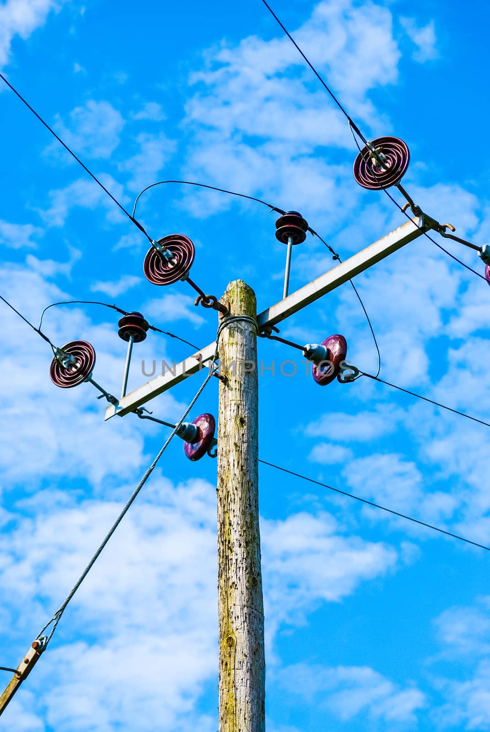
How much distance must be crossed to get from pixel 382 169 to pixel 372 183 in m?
0.14

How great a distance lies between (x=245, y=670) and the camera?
15.3 feet

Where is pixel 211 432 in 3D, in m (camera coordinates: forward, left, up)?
(7.21, 0.29, -0.57)

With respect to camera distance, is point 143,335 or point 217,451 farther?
point 143,335

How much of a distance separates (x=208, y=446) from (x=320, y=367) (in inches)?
46.5

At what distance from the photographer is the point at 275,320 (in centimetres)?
645

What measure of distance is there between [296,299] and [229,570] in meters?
2.25

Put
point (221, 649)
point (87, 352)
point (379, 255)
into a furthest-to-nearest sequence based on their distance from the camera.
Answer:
point (87, 352)
point (379, 255)
point (221, 649)

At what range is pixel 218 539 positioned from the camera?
17.1 ft

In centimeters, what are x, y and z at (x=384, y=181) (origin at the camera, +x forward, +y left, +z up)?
(634, -105, 140)

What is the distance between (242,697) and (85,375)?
4.03 meters

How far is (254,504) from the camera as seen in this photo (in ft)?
17.3

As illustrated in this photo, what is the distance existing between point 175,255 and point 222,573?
3022mm

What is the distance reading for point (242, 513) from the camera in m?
5.19

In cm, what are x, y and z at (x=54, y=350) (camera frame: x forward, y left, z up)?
(806, 184, 15)

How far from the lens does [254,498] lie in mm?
5297

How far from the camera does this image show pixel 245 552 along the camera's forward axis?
5051 millimetres

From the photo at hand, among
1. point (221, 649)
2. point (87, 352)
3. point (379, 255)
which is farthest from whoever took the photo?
point (87, 352)

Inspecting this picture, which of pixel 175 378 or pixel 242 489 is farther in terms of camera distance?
pixel 175 378

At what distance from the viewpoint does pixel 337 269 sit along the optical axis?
6.31 m

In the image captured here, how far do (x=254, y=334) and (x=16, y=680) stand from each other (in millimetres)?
2857

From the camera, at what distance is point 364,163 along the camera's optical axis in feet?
21.4
